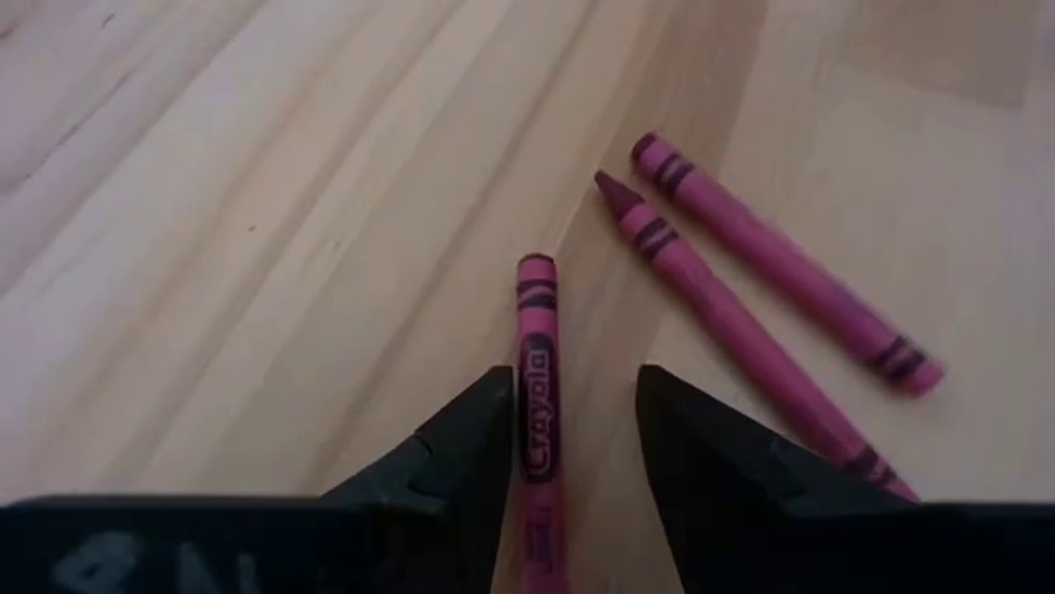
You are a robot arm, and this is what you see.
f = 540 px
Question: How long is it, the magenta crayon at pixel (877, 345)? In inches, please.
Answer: ~2.8 inches.

